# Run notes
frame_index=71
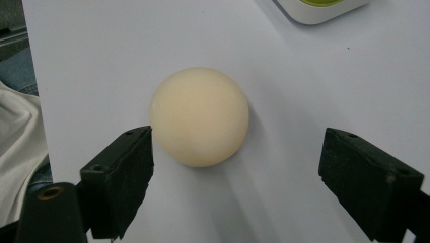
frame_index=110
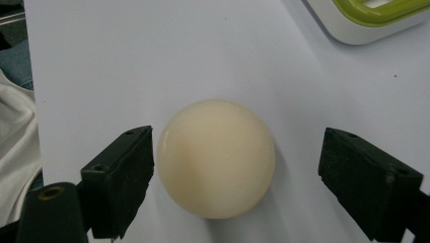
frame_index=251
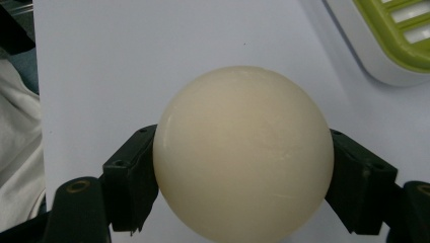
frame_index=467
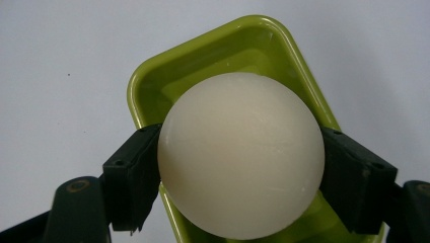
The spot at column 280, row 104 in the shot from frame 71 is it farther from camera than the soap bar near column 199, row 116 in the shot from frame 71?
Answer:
Yes.
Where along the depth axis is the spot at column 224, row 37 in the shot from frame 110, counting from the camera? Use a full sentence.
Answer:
The depth of the spot at column 224, row 37 in the shot from frame 110 is 18.0 cm.
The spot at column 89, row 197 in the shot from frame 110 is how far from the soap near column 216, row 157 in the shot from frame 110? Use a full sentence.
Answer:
A string stretched from the soap near column 216, row 157 in the shot from frame 110 to the spot at column 89, row 197 in the shot from frame 110 would measure 6.2 cm.
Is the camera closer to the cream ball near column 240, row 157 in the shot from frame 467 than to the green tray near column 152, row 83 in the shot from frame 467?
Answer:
Yes.
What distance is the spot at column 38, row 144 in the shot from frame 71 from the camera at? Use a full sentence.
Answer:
The spot at column 38, row 144 in the shot from frame 71 appears at a camera distance of 25.3 cm.
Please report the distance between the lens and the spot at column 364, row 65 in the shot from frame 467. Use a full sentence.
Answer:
The distance from the camera to the spot at column 364, row 65 in the shot from frame 467 is 14.1 cm.
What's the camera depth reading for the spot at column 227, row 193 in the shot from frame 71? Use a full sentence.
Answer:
Looking through the camera, the spot at column 227, row 193 in the shot from frame 71 is about 15.0 cm away.
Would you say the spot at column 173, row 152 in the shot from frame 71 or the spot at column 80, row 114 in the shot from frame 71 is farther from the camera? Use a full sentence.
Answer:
Out of the spot at column 173, row 152 in the shot from frame 71 and the spot at column 80, row 114 in the shot from frame 71, the one further from the camera is the spot at column 80, row 114 in the shot from frame 71.
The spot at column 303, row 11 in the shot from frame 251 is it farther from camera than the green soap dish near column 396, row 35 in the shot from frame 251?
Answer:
Yes.
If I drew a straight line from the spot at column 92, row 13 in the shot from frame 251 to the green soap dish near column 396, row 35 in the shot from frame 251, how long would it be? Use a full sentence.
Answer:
The distance of the spot at column 92, row 13 in the shot from frame 251 from the green soap dish near column 396, row 35 in the shot from frame 251 is about 21.8 cm.
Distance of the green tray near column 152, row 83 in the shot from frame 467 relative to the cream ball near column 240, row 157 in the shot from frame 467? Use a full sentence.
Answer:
A straight line from the cream ball near column 240, row 157 in the shot from frame 467 to the green tray near column 152, row 83 in the shot from frame 467 would be 7.6 cm long.
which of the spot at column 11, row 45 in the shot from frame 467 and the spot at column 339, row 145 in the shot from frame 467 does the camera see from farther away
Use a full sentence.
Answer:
Of the pair the spot at column 11, row 45 in the shot from frame 467 and the spot at column 339, row 145 in the shot from frame 467, the one farther out is the spot at column 11, row 45 in the shot from frame 467.
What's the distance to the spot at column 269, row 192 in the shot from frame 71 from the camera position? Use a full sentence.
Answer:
The estimated depth of the spot at column 269, row 192 in the shot from frame 71 from the camera is 15.0 cm.
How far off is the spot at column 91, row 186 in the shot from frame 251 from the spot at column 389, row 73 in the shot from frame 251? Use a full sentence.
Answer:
The actual distance between the spot at column 389, row 73 in the shot from frame 251 and the spot at column 91, row 186 in the shot from frame 251 is close to 16.2 cm.
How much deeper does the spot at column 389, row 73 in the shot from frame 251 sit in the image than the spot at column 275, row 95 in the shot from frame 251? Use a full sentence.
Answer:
The extra depth of the spot at column 389, row 73 in the shot from frame 251 over the spot at column 275, row 95 in the shot from frame 251 is 5.8 cm.
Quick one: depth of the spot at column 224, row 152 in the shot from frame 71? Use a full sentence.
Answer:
The spot at column 224, row 152 in the shot from frame 71 is at a depth of 13.3 cm.
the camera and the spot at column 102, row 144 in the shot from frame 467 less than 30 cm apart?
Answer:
Yes.
